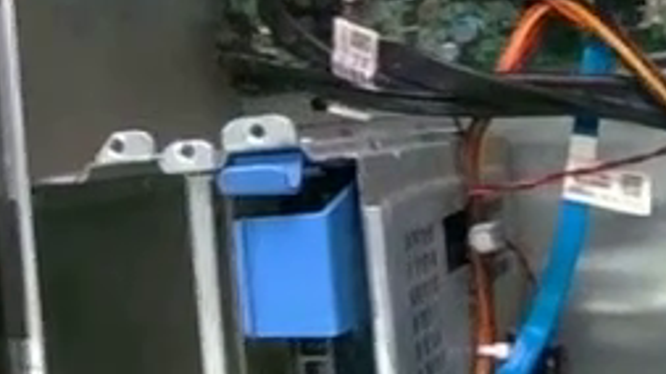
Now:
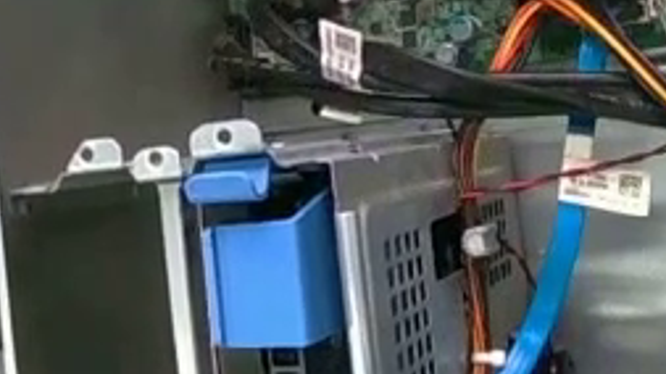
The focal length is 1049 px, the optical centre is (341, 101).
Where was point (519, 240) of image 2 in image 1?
[518, 237]
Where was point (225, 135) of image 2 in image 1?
[257, 130]
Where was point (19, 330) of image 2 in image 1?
[46, 318]
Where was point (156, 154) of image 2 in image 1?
[188, 146]
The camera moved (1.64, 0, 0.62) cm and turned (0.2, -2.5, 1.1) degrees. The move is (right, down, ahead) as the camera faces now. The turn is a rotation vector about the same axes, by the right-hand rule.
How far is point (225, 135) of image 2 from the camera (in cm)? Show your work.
Match in image 1: (257, 130)
Lens distortion: small
With the camera's turn undone = (257, 130) rotated by (-0.2, 2.5, -1.1) degrees = (304, 135)
Disparity in x = 304 - 225 = 79 px
Pixels from centre = 304 - 341 = -37 px
Depth = (focal length * move right - pixels from centre * move ahead) / disparity = (1049 * 1.64 - (-37) * 0.62) / 79 = (1720.36 - (-22.94)) / 79 = 1743.3 / 79 = 22.1 cm
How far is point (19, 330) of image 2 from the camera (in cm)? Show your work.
Match in image 1: (46, 318)
Lens distortion: small
With the camera's turn undone = (46, 318) rotated by (-0.2, 2.5, -1.1) degrees = (99, 325)
Disparity in x = 99 - 19 = 80 px
Pixels from centre = 99 - 341 = -242 px
Depth = (focal length * move right - pixels from centre * move ahead) / disparity = (1049 * 1.64 - (-242) * 0.62) / 80 = (1720.36 - (-150.04)) / 80 = 1870.4 / 80 = 23.4 cm
